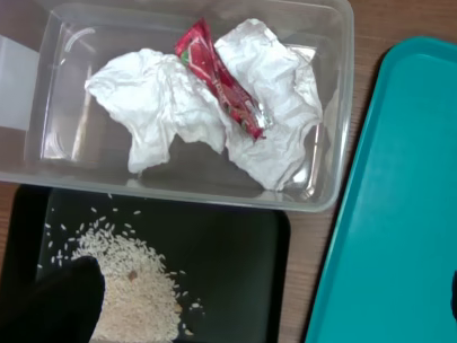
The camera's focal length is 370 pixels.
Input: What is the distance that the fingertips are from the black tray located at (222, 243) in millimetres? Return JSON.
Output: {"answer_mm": 310}
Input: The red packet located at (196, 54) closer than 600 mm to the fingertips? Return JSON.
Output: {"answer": true}
